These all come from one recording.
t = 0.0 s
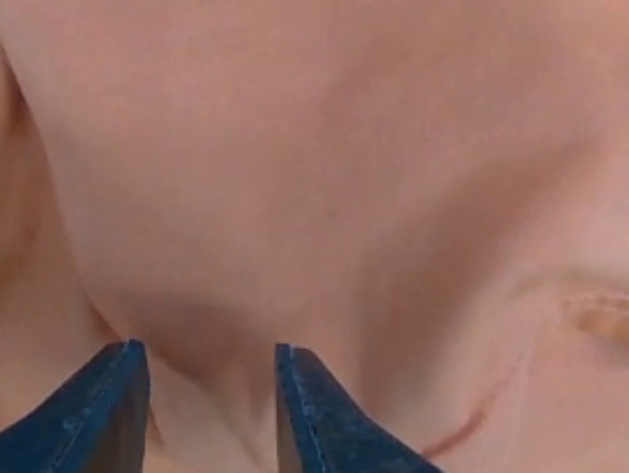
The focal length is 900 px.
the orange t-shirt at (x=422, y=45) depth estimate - 15cm.
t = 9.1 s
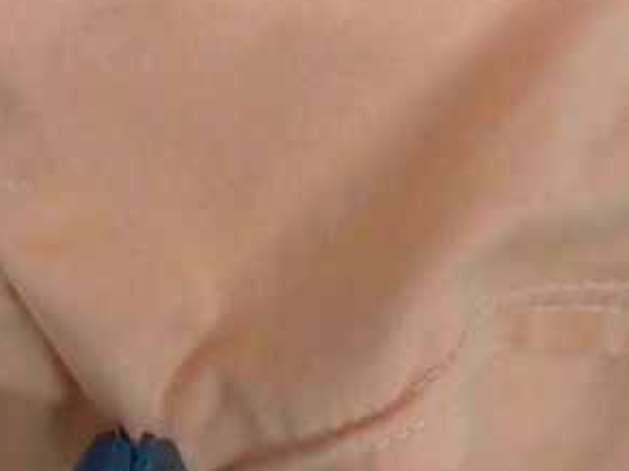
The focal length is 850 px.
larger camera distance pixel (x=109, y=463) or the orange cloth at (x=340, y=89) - The orange cloth at (x=340, y=89).
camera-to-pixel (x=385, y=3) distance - 15cm.
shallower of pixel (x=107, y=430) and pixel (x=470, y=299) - Pixel (x=107, y=430).
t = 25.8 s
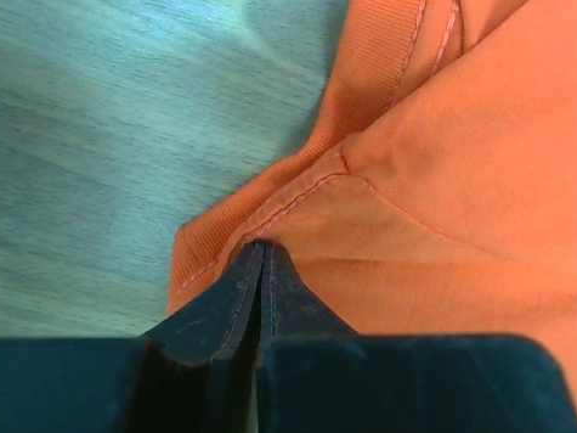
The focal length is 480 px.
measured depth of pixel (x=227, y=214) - 15cm.
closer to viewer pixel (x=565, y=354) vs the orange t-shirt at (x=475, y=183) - The orange t-shirt at (x=475, y=183).
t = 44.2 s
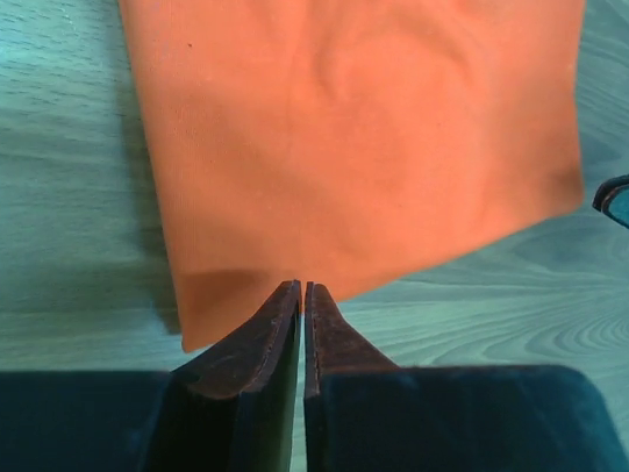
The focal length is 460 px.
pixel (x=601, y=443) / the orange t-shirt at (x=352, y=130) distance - 15cm.
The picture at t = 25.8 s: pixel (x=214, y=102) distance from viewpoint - 14cm.
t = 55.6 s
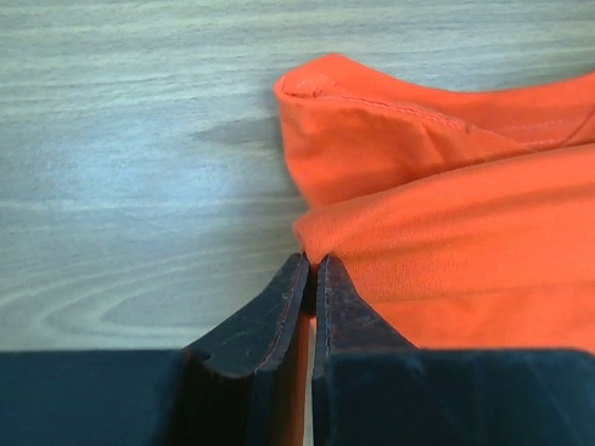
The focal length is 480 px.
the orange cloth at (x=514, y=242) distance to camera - 17cm.
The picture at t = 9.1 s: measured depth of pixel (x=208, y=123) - 14cm.
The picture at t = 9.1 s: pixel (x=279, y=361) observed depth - 15cm.
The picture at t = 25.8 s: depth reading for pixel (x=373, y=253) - 14cm.
